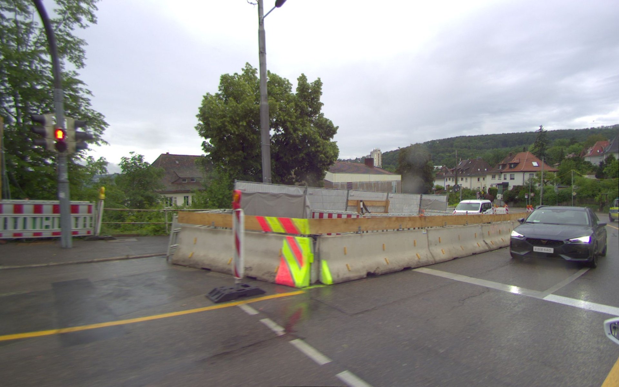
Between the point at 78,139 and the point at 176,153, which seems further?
the point at 176,153

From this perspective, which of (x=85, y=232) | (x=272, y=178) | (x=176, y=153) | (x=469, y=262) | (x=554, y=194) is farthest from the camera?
(x=554, y=194)

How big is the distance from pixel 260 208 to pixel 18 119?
28.4ft

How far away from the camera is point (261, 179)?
15.0 m

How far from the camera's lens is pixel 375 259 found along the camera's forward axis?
6.69m

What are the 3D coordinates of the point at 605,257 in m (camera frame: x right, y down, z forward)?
(8.99, 1.82, 9.72)

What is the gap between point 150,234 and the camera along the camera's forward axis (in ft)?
35.5

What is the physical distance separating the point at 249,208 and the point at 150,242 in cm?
310

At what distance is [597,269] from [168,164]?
53065 mm

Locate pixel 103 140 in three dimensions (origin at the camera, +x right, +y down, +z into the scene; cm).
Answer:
(-845, -216, 1284)

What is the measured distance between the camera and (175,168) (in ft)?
168

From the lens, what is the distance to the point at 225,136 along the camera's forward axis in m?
13.6

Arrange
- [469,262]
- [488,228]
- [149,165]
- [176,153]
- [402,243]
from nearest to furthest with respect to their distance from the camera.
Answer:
[402,243] → [469,262] → [488,228] → [149,165] → [176,153]

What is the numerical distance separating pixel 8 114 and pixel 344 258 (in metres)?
12.3

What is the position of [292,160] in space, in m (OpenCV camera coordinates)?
(-0.93, -1.65, 15.63)

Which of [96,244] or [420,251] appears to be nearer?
[420,251]

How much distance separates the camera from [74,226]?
946 cm

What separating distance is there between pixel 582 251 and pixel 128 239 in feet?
41.2

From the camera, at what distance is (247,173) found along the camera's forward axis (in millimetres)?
14863

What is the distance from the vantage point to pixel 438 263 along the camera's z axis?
8.03 metres

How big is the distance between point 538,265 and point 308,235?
6.56 m

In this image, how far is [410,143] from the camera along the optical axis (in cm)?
7594

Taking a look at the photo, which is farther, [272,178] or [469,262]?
[272,178]
